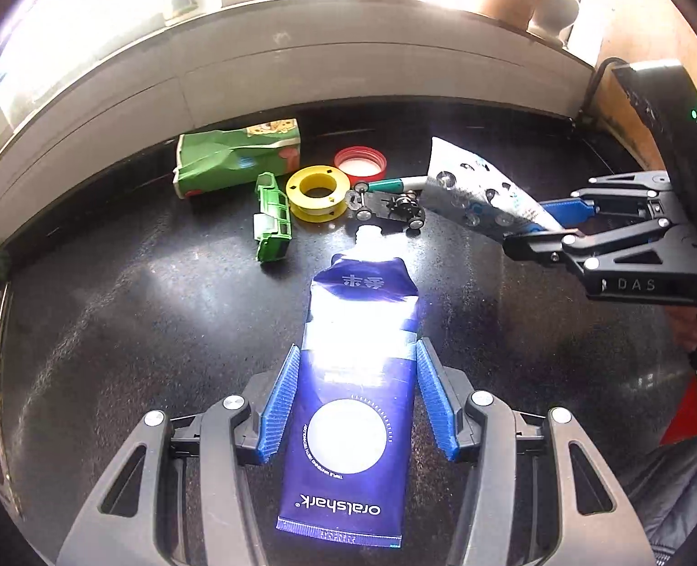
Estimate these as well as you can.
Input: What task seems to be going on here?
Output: Small items seem to be getting picked up from a dark surface with grippers.
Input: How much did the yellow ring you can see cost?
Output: I can't tell the price of the yellow ring from a photo.
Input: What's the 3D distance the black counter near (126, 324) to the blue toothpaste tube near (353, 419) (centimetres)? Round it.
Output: 21 cm
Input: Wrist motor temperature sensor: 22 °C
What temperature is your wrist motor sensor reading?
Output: My wrist motor sensor reads 22 °C.
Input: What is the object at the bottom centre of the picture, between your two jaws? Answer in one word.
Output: Tube
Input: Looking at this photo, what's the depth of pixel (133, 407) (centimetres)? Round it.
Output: 15 cm
